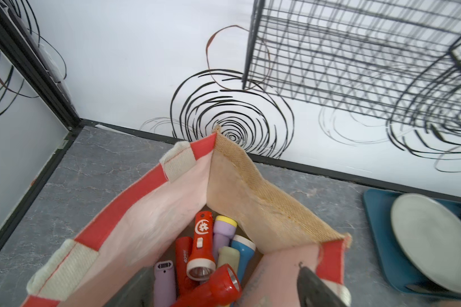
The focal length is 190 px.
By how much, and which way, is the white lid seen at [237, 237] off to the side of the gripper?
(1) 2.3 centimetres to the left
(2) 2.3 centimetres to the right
2
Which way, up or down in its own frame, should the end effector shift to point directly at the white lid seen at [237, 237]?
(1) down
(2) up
1
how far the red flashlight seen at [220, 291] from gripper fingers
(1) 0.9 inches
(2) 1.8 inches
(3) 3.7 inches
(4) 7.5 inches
4
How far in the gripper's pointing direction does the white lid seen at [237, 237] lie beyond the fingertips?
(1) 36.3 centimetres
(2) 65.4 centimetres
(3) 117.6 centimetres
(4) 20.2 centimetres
4
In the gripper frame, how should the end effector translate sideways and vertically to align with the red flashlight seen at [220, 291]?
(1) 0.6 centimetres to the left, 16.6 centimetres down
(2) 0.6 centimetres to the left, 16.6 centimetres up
1
